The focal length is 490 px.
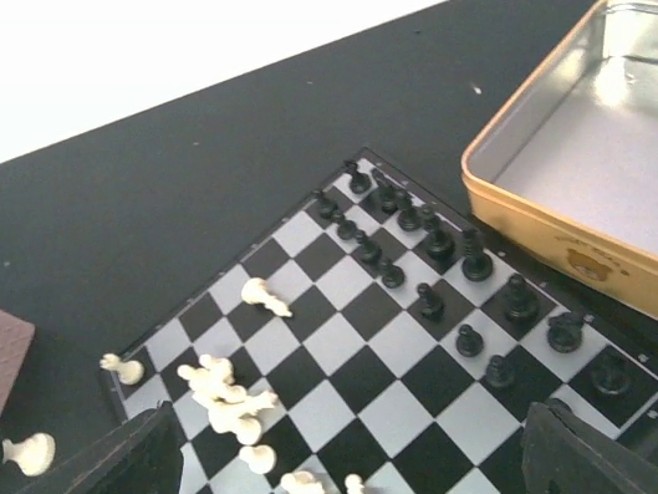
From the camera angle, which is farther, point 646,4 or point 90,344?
point 90,344

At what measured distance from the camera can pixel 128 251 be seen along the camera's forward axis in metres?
0.464

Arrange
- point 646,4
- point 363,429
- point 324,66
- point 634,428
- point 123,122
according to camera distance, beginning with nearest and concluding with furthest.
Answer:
point 634,428
point 363,429
point 646,4
point 324,66
point 123,122

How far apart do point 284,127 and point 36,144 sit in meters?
0.421

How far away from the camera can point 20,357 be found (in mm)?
436

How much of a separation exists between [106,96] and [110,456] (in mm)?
641

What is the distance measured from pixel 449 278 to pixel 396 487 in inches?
4.94

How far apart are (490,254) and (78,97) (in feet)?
1.832

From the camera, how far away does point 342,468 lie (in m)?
0.262

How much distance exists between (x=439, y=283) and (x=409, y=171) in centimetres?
11.5

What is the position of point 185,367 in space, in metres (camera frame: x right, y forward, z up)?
(-0.093, 0.315, -0.079)

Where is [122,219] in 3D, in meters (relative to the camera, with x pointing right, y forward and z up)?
(-0.209, 0.497, 0.027)

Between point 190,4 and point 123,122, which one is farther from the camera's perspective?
point 123,122

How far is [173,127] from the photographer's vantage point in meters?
0.558

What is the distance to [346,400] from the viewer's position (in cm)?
28.4

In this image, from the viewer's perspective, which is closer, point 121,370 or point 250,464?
point 250,464

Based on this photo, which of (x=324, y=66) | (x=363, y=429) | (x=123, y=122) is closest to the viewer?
(x=363, y=429)

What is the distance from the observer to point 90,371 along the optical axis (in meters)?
0.397

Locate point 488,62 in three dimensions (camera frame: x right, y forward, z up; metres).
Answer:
(0.137, 0.421, 0.158)

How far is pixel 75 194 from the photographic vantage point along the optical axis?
56.1 centimetres

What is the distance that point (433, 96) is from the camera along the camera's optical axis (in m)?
0.423

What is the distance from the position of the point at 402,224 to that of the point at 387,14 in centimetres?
30.9

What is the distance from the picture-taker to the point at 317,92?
48.9 cm
